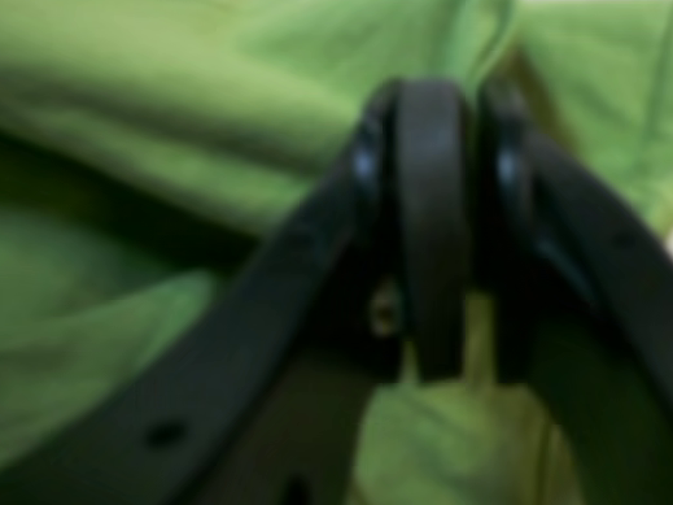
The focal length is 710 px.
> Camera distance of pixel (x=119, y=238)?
Depth: 0.145 m.
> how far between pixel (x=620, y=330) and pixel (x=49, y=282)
Around 0.110 m, point to point.
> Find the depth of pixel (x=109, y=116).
The depth is 0.132 m.
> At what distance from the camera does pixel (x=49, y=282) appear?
Its depth is about 0.143 m.
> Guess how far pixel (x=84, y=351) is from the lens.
Around 0.141 m.
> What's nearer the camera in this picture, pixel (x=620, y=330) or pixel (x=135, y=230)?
Looks like pixel (x=620, y=330).
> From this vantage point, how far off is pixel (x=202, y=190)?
I'd say 0.134 m.
